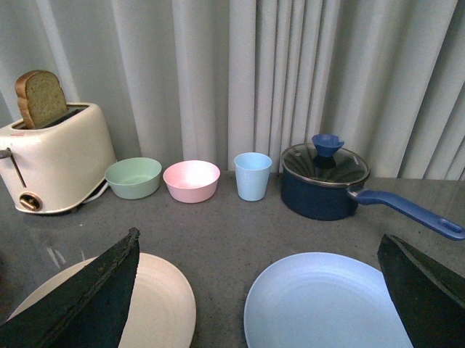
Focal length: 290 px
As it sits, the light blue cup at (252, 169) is 3.1 inches tall.
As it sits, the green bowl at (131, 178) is 1.6 inches tall.
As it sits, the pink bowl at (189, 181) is 1.6 inches tall.
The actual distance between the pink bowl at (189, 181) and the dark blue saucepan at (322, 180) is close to 11.3 inches.
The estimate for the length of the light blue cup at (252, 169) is 4.0 inches.
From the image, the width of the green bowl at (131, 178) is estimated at 4.3 inches.
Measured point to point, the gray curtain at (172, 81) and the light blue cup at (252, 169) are 10.0 inches apart.
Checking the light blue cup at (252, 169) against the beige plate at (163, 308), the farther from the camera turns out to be the light blue cup.
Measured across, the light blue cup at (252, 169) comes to 2.4 inches.
